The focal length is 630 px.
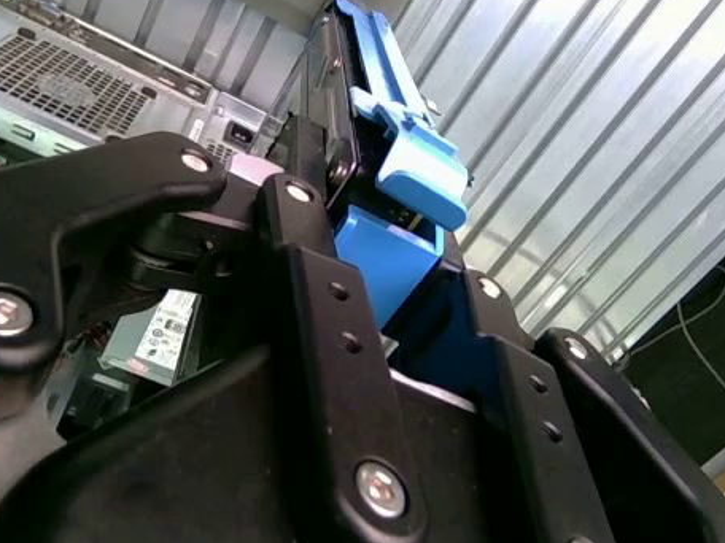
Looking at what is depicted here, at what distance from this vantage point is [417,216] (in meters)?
0.137

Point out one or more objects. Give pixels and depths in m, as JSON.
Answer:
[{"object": "disk", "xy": [348, 89], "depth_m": 0.168}]

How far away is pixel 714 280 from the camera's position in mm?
1642

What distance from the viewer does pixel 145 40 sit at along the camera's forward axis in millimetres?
444

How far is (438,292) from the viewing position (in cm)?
13.2

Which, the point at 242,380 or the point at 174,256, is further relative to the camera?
the point at 174,256

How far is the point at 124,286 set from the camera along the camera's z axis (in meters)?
0.100

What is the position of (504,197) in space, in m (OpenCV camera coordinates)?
(0.120, -0.063, 0.543)

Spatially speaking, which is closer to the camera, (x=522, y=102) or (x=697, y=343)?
(x=522, y=102)

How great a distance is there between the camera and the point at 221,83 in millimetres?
467

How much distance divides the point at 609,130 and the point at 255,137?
0.935 feet

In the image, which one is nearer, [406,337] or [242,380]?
[242,380]

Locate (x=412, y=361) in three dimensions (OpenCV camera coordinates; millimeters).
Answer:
(10, 18, 129)

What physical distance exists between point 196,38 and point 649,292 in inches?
18.31

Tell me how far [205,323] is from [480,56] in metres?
0.419

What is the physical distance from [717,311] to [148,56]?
1.669 metres

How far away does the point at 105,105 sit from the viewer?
35.2 centimetres

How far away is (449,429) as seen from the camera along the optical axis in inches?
3.53
